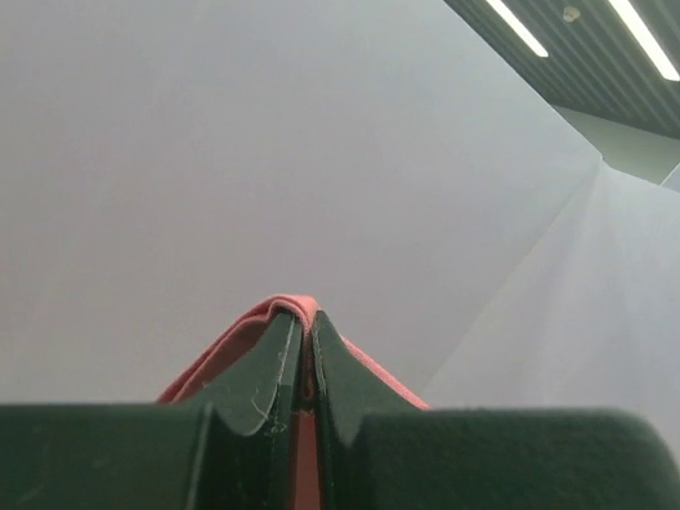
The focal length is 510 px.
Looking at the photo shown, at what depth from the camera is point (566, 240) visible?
1.09m

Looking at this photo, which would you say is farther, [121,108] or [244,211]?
[244,211]

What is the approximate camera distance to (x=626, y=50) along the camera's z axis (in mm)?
3556

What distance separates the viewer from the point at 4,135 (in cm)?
64.5

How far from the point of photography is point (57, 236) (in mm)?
728

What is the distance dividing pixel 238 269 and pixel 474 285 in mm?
527

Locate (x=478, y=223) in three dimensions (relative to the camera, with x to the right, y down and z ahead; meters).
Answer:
(0.279, -0.064, 1.040)

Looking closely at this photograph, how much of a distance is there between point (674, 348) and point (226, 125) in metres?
0.83

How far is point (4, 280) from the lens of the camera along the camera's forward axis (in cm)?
72.3

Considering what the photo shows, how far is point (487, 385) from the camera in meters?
1.08

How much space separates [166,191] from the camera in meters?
0.77

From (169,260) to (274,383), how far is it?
0.78 metres

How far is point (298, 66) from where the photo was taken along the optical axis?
0.77 meters

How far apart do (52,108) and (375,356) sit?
0.76m

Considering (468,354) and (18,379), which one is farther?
(468,354)

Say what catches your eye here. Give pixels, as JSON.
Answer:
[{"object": "cloth", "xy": [307, 305]}]

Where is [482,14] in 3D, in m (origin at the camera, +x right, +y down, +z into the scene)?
(1.086, -1.838, 3.920)
